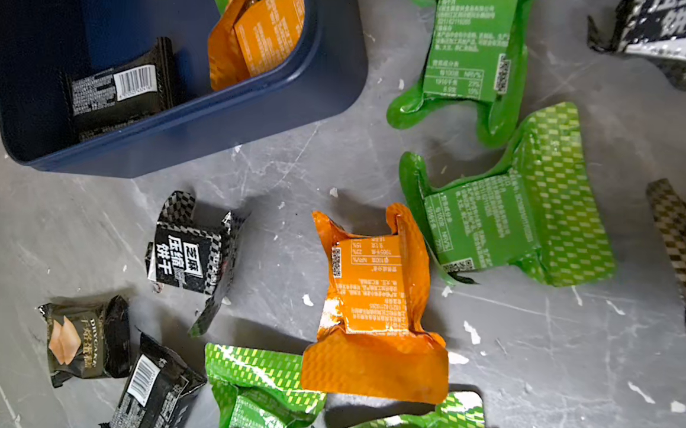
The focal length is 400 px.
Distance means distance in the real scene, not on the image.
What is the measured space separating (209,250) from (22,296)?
0.19 meters

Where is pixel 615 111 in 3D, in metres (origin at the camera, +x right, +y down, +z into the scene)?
(0.113, -0.039, 0.164)

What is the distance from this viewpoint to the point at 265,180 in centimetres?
22.2

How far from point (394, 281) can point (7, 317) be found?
0.31m

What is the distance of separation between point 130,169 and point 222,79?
81mm

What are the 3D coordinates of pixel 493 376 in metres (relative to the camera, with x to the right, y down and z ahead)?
(0.069, 0.070, 0.181)

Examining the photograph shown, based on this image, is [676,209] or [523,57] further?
[523,57]

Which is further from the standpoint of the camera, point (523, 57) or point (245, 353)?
point (245, 353)

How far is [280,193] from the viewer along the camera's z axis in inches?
8.62

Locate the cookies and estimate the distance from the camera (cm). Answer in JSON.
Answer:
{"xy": [373, 308], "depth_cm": 18.2}

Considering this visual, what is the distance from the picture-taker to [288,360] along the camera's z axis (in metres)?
0.20

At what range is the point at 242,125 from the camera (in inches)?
7.63

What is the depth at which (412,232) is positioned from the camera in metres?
0.18

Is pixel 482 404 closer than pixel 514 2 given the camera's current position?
No

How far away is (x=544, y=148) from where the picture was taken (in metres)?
0.17

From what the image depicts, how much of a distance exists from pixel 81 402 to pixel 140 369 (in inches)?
3.37

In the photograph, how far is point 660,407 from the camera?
158 mm

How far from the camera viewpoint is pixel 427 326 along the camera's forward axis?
191 millimetres

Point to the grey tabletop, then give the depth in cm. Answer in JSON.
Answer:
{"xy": [570, 357], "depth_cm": 16.9}
